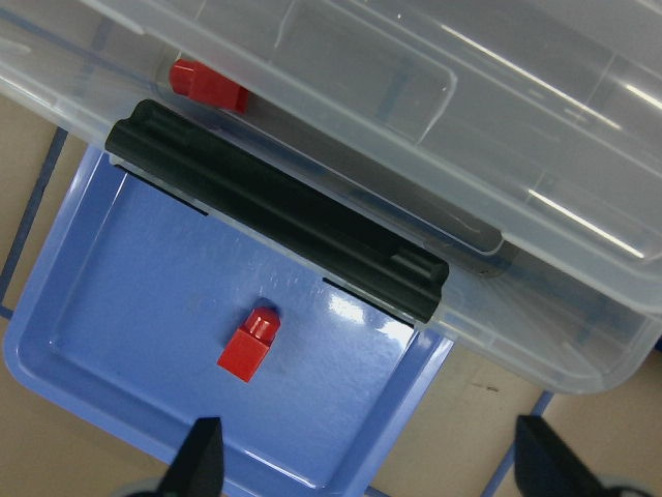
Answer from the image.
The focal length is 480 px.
Query: For this image, determine the depth of the point at (312, 314). [millimeters] Answer in JSON.
Result: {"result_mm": 419}
Query: Please tell me the depth of the point at (194, 265) as seen from the camera. [millimeters] Answer in JSON.
Result: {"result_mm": 417}
Query: Where along the depth axis is the point at (317, 433), counting from the camera? [millimeters] Answer in JSON.
Result: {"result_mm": 432}
Query: The point at (238, 337) is how far from the camera? [millimeters] Answer in JSON.
Result: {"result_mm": 394}
